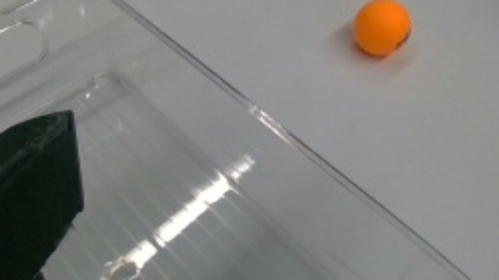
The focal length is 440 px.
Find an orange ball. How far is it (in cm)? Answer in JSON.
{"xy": [383, 21], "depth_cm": 30.3}
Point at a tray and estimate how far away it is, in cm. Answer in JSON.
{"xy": [229, 243], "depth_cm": 23.4}
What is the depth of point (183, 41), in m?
0.330
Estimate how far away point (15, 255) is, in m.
0.065
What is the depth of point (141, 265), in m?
0.225
